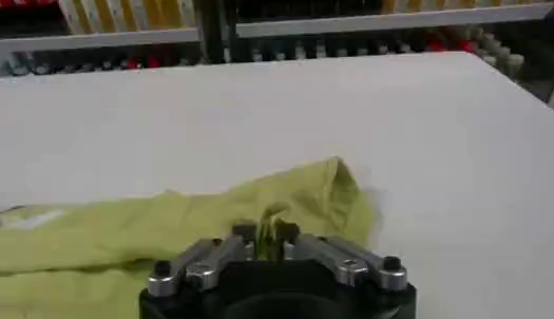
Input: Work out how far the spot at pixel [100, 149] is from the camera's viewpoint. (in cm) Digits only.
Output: 40.2
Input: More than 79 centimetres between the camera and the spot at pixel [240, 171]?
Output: nope
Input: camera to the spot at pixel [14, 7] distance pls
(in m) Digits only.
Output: 1.028
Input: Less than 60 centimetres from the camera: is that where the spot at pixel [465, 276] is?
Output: yep
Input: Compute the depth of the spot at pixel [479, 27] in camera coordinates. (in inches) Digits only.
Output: 49.0
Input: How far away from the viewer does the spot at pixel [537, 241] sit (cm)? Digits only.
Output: 27.6
